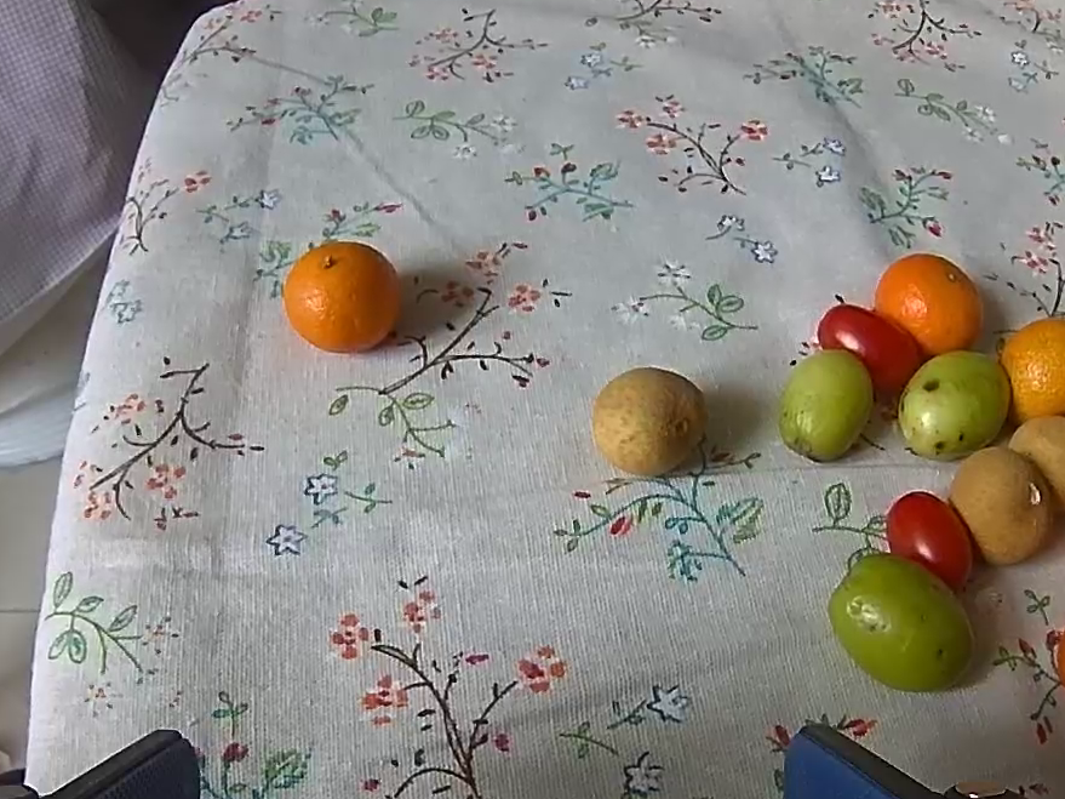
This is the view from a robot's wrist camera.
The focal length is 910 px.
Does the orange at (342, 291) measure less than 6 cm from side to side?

yes

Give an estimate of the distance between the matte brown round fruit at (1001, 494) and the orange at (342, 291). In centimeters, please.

17.9 cm

